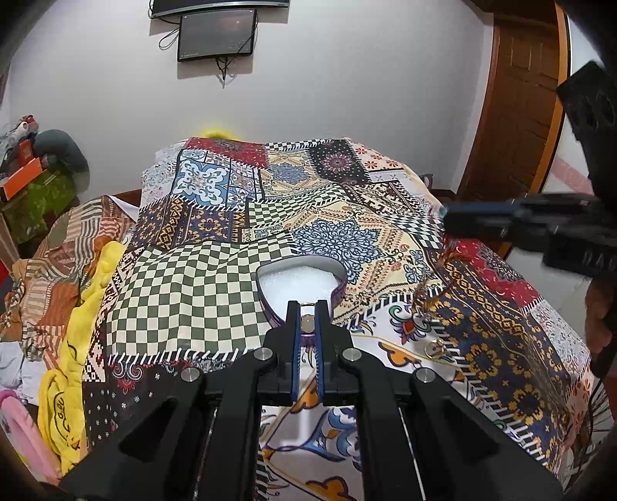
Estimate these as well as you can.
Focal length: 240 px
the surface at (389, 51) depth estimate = 107 centimeters
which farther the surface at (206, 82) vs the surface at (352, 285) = the surface at (206, 82)
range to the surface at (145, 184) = 45 centimeters
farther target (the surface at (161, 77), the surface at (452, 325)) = the surface at (161, 77)
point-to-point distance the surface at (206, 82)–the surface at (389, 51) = 114 centimeters
